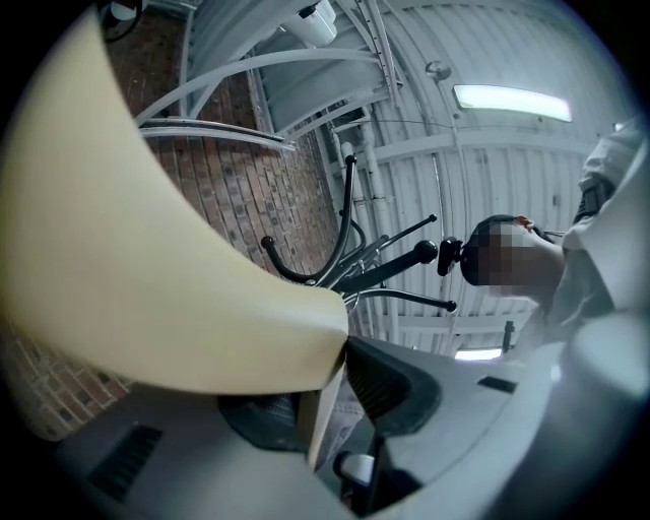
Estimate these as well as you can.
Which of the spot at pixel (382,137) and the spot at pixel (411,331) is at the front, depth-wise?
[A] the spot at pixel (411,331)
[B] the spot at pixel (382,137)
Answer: B
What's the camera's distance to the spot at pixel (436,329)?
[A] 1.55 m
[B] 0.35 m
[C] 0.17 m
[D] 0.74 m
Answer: A
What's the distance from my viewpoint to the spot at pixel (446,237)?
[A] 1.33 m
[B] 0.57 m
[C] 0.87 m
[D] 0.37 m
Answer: A
